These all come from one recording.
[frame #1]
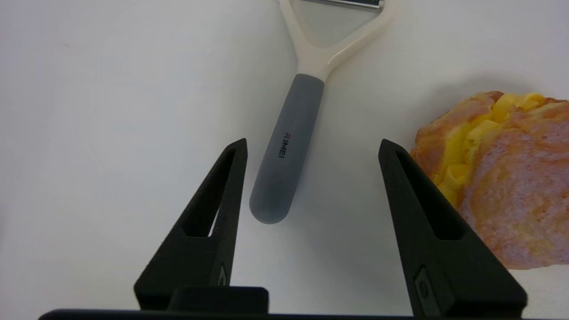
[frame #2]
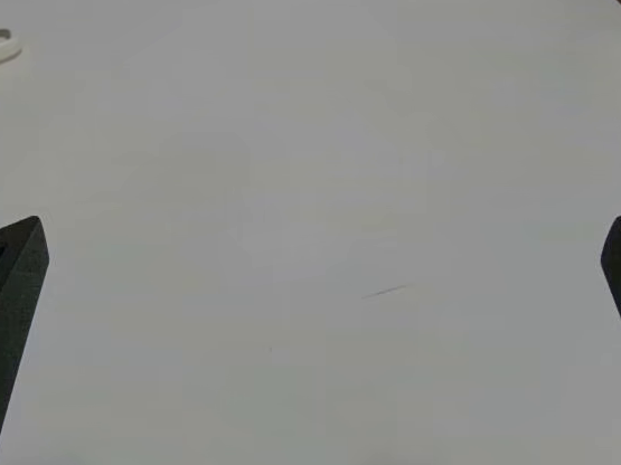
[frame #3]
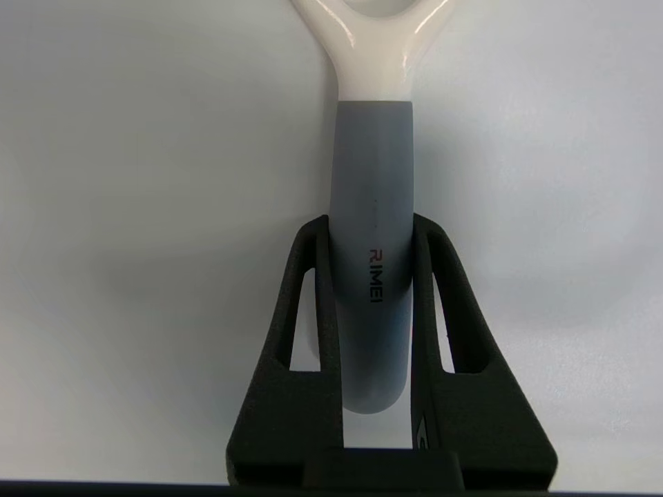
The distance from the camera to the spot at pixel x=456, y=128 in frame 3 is 17.3 cm.
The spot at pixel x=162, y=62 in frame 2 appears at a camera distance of 45.0 cm.
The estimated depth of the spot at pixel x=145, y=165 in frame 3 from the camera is 17.4 cm.
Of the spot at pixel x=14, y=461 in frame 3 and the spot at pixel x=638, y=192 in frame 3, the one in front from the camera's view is the spot at pixel x=638, y=192 in frame 3.
